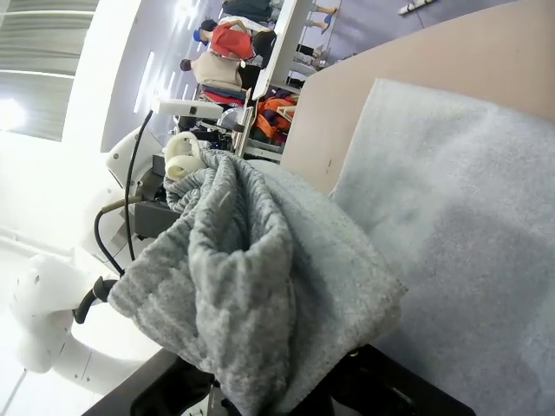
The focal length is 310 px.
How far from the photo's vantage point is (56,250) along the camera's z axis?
393.9 cm

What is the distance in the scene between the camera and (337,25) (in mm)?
3299

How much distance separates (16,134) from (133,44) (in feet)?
7.023

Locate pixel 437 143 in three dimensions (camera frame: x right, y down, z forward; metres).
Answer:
(0.117, -0.056, 0.207)

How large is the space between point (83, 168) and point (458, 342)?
14.974 ft

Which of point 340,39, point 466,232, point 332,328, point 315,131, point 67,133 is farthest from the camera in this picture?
point 67,133

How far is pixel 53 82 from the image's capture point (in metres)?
3.250

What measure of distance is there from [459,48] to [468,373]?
22.4cm

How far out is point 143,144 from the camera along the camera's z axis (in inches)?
12.83

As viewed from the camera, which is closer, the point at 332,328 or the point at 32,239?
the point at 332,328

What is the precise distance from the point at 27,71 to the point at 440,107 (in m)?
5.063

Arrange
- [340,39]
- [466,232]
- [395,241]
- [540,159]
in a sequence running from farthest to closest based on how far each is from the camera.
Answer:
[340,39], [395,241], [466,232], [540,159]

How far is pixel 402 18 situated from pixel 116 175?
2322 mm

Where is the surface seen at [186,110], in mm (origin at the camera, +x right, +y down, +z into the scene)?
(-94, -112, 302)

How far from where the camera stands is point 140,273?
0.090m

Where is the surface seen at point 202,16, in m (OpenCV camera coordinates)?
(-1.565, -4.230, 5.488)

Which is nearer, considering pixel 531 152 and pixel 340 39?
pixel 531 152

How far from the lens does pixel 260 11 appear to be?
343.1cm

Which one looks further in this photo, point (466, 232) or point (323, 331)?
point (466, 232)

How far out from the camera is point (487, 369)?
0.406ft

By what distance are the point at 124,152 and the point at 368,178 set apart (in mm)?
264

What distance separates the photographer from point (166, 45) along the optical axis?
4758 mm

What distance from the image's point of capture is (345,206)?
32.6 cm
